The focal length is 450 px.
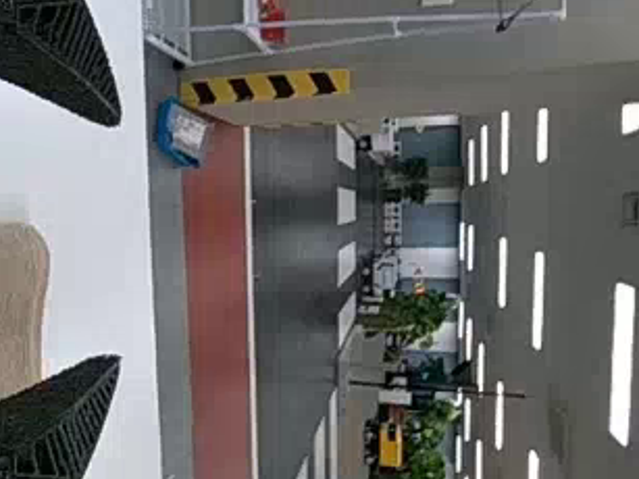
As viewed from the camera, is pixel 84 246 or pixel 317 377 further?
pixel 317 377

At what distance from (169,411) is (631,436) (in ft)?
11.144

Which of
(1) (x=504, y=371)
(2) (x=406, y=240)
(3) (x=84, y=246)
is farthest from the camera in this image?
(2) (x=406, y=240)

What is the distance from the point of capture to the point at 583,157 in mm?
4497

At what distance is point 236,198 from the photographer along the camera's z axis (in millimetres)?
2935

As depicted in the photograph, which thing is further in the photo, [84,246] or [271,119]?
[271,119]

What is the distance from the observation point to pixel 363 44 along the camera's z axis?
1.884 metres

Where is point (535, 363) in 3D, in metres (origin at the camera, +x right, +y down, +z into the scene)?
(2.890, 1.660, 6.135)

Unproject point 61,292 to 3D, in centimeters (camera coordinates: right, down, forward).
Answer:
(-20.0, 4.1, 33.8)

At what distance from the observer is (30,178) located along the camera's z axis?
30.8 centimetres

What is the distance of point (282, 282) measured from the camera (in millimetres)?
3960

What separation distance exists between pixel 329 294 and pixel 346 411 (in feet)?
7.096

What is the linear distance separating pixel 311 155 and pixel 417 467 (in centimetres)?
765.2

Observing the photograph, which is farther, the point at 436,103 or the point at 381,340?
the point at 381,340

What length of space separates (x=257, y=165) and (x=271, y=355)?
155.8 centimetres

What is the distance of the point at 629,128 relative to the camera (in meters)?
3.489

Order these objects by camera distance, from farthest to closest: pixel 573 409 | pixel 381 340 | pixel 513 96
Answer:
pixel 381 340
pixel 573 409
pixel 513 96

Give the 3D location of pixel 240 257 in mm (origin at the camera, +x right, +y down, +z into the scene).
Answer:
(-540, 120, 3044)

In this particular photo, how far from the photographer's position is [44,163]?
0.321 meters

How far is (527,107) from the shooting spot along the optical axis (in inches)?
93.67

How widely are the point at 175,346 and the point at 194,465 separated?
0.744 m

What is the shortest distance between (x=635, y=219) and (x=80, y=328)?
3969 millimetres

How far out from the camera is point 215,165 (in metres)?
2.616
